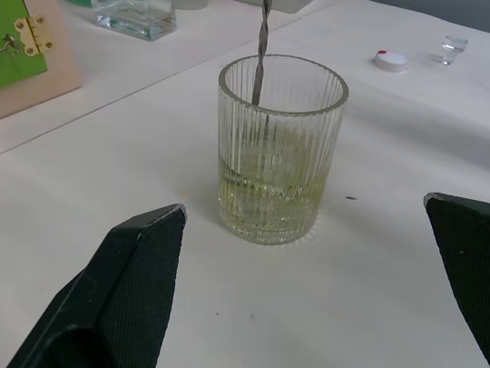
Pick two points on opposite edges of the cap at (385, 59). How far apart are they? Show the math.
Physical size ≈ 4.0 cm
Opposite edges: (375, 56), (406, 67)
Apparent size = √((406 − 375)² + (67 − 56)²) = 33 px
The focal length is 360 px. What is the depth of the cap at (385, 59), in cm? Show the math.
Distance from the camera = focal length × physical size / apparent size = 360 × 4.0 / 33 = 43.6 cm
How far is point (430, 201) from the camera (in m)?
0.097
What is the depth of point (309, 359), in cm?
17.2
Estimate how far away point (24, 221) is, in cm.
22.0
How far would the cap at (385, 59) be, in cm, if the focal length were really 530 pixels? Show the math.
Distance from the camera = focal length × physical size / apparent size = 530 × 4.0 / 33 = 64.2 cm
